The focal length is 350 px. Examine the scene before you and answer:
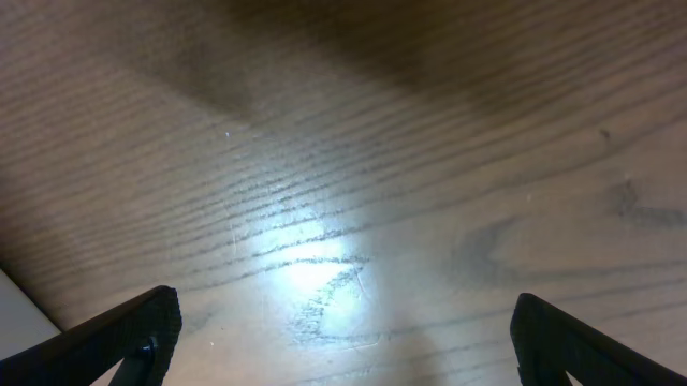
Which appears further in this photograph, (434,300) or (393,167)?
(434,300)

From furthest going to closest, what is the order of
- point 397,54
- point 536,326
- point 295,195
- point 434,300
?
point 434,300, point 295,195, point 397,54, point 536,326

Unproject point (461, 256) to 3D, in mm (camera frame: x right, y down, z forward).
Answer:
(60, 33, 174)

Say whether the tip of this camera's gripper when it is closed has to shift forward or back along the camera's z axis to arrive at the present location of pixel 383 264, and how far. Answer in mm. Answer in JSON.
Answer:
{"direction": "forward", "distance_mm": 80}

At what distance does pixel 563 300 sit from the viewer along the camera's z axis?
0.184 metres

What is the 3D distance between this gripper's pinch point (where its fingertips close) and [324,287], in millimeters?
86

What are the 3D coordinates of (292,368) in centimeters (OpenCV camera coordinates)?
(-2.7, 10.1, 19.8)

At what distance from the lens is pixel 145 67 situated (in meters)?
0.141

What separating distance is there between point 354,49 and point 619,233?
0.512ft

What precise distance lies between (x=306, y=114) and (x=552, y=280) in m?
0.150

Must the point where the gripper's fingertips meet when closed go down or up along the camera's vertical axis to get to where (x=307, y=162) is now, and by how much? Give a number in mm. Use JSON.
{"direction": "up", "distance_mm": 48}

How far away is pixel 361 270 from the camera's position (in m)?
0.176

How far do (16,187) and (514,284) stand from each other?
0.245 m

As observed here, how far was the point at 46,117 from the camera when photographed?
147 millimetres

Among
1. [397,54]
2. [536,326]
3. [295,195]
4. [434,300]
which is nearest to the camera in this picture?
[536,326]

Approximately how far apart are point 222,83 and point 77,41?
5.8 cm

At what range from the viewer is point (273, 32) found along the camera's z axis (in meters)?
0.137

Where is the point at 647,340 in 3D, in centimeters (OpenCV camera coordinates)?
(17.3, 8.4, 19.4)

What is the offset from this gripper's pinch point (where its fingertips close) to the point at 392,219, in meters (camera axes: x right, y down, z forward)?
(0.025, -0.022, 0.071)

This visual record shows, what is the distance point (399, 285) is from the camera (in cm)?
17.9

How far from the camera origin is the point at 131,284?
177mm

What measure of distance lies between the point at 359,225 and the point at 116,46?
0.415 ft

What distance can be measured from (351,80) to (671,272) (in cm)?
19.1

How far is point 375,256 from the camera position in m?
0.173

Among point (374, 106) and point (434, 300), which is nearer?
point (374, 106)

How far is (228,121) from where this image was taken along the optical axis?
0.149 m

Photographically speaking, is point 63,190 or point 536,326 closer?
point 536,326
